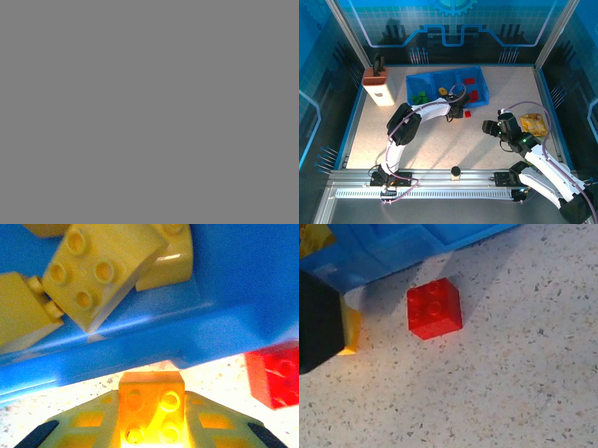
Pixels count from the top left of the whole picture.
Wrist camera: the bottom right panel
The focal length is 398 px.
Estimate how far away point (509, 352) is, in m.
0.256
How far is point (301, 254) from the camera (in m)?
0.301
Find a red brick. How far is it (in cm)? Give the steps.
Pixel: (434, 308)
Edges: (426, 283), (440, 335)
Size in the image = √((440 − 426)² + (335 − 283)²) = 54 px
Actual size ≈ 3.6 cm
Distance from the camera = focal length × actual size ÷ size in the image = 398 × 3.6 ÷ 54 = 26.5 cm
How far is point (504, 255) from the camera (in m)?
0.277
